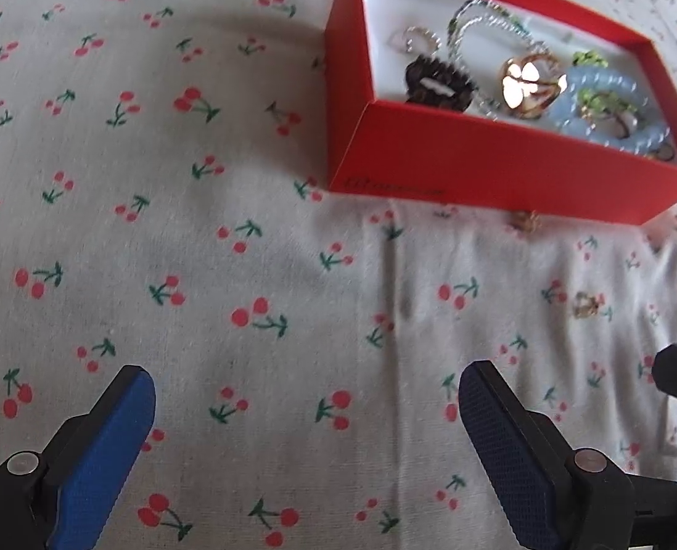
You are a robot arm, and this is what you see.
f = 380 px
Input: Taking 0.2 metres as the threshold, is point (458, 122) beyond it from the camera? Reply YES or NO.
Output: NO
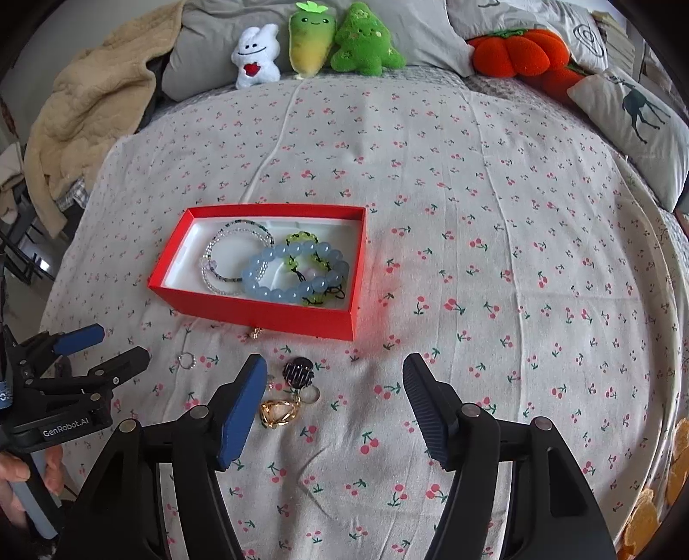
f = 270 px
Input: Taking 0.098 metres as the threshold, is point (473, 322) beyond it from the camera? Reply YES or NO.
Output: YES
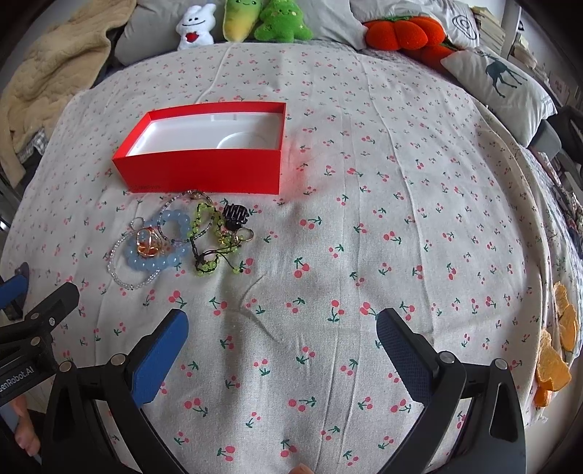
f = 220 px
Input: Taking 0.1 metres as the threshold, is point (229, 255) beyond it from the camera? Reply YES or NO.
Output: YES
